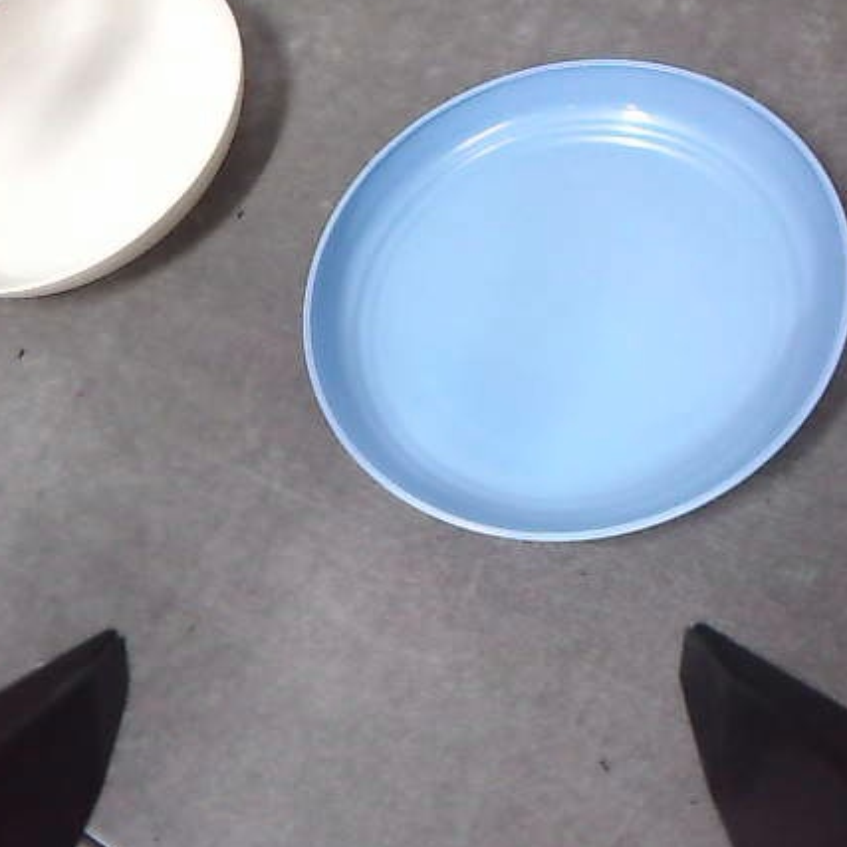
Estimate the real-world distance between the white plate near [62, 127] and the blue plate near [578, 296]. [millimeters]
About 289 millimetres
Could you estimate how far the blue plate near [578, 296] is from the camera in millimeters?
About 351 millimetres
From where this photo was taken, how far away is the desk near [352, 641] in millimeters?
About 329 millimetres
